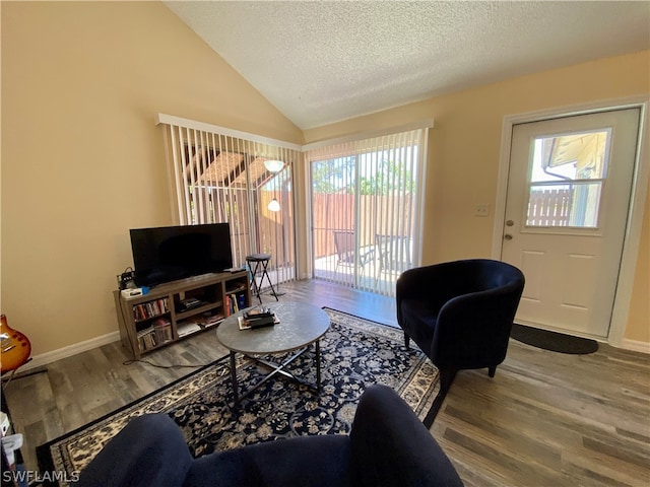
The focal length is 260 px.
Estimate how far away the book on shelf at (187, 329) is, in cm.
256.1
